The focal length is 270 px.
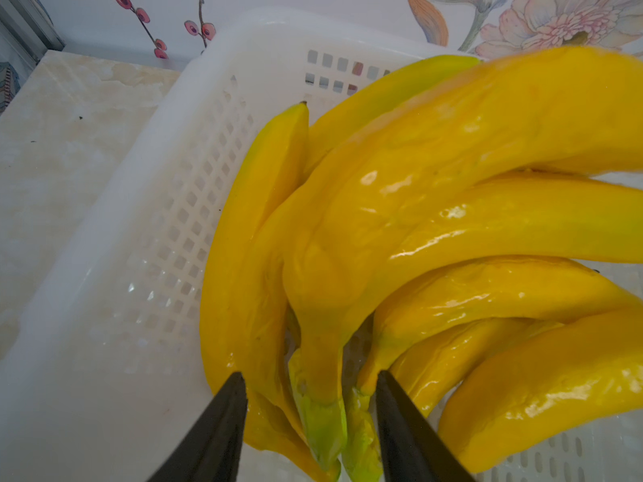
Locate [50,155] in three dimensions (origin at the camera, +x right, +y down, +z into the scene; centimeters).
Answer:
(-24.3, -7.2, 23.2)

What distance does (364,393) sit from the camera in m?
0.162

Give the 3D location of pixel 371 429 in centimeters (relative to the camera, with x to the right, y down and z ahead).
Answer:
(2.7, 9.6, 15.0)

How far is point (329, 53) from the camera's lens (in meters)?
0.174

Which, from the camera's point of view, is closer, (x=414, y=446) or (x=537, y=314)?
(x=414, y=446)

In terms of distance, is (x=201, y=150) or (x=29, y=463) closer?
(x=29, y=463)

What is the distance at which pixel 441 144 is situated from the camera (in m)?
0.071

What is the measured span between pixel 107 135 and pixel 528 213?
32.4cm

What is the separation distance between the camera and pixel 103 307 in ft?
0.357

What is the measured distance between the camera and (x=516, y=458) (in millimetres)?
187

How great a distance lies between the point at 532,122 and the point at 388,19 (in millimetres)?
240

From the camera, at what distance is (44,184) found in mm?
222

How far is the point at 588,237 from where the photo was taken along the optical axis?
4.51 inches

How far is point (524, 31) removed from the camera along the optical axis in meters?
0.247

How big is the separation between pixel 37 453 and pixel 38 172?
0.238 m

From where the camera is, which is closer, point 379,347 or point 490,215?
point 490,215

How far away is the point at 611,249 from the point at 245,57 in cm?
20.7
